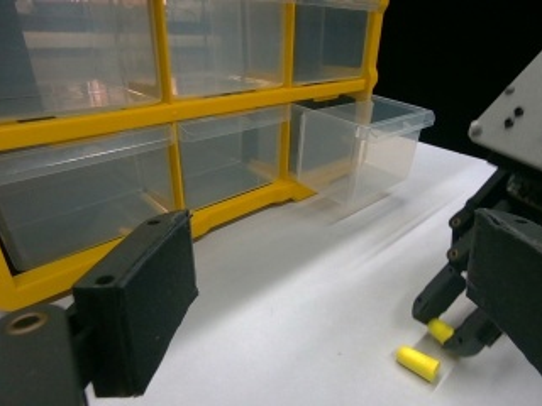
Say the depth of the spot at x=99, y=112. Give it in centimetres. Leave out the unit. 24.8
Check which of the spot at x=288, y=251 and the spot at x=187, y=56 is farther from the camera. spot at x=288, y=251
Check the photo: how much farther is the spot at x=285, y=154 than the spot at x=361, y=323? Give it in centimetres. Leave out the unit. 12.9
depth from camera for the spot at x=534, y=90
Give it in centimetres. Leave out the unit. 16.8
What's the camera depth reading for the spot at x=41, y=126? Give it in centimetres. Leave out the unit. 22.1
